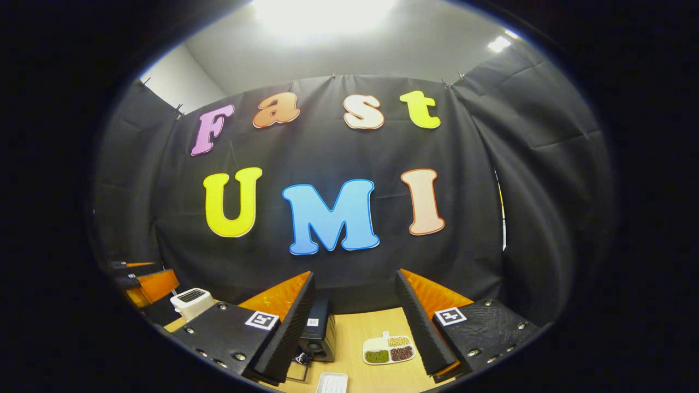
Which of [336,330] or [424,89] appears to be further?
[424,89]

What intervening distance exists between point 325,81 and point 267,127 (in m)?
0.46

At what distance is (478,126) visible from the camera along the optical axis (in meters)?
0.65

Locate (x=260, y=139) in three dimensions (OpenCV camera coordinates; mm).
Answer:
(-383, -296, 636)

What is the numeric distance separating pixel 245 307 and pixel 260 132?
771 mm

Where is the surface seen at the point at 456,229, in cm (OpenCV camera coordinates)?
(47.3, 14.8, 66.6)

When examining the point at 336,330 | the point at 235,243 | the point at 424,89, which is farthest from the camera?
the point at 424,89

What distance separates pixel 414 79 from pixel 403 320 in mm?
1425

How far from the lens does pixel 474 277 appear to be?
60.6 cm

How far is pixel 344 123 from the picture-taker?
69.6 cm

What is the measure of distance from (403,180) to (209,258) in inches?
37.44

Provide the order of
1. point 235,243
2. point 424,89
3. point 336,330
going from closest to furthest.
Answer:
point 336,330
point 235,243
point 424,89

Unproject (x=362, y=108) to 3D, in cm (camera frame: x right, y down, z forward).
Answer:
(5.9, -48.3, 71.0)

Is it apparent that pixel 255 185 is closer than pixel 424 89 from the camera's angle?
Yes

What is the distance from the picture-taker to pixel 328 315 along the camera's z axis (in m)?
0.40

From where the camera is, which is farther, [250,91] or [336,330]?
[250,91]

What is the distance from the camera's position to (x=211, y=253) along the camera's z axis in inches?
22.21

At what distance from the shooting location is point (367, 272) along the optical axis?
632mm

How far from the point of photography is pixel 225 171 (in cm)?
60.0

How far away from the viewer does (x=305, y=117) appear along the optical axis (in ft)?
2.25

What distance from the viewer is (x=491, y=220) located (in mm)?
621

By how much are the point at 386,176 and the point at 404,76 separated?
84.0cm

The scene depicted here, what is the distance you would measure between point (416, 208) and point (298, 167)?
1.646ft
